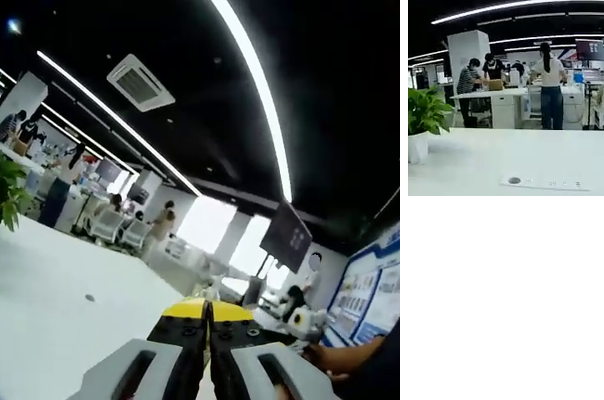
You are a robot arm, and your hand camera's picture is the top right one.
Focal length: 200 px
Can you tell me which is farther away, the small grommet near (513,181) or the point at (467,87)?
The point at (467,87), by depth.

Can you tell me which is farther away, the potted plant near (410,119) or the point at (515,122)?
The point at (515,122), by depth.

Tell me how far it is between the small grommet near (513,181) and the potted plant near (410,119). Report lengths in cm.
It's about 41.3 cm.

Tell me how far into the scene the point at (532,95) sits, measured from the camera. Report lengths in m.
Its depth is about 3.225 m.

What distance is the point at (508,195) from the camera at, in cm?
Roughly 51.1 cm.

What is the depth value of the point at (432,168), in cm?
Close to 66.7 cm.

